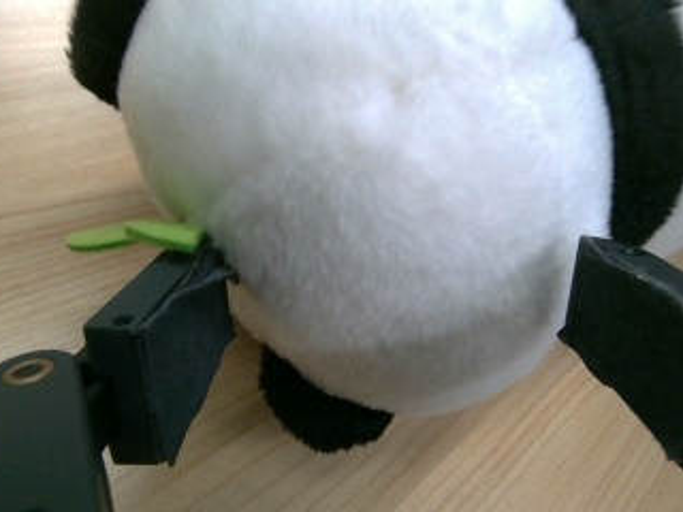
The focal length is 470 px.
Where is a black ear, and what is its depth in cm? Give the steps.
Position in the image: (327, 421)
Opposite edges: (260, 381), (368, 441)
Size in pixels = √((368 - 260)² + (441 - 381)²) = 124 px
Real size ≈ 3.7 cm
Depth = focal length × real size / size in pixels = 470 × 3.7 / 124 = 14.0 cm
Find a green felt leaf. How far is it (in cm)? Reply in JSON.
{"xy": [178, 237], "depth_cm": 9.1}
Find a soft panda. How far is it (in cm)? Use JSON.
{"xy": [393, 144], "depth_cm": 9.5}
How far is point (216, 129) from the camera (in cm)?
9.9
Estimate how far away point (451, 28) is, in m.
0.096
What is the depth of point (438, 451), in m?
0.160
